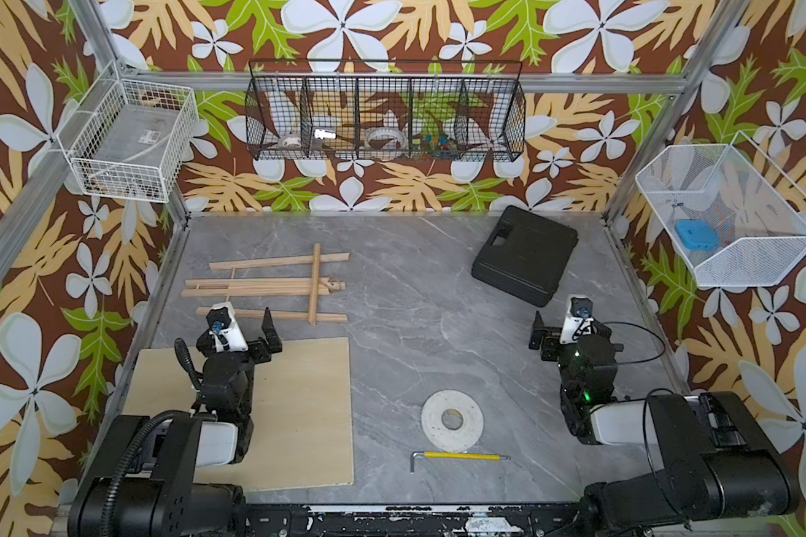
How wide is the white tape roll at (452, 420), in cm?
11.3
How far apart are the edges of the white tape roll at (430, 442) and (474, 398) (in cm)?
12.3
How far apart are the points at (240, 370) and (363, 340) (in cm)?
35.4
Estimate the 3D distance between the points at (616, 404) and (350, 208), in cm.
82.6
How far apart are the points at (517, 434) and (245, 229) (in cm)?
83.0
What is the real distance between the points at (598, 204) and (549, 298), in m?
0.40
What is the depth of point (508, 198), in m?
1.23
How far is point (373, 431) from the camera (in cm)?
87.0
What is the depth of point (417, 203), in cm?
124.7
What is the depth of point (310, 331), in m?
1.00
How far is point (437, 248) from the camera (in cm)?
115.7
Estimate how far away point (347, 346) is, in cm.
97.7
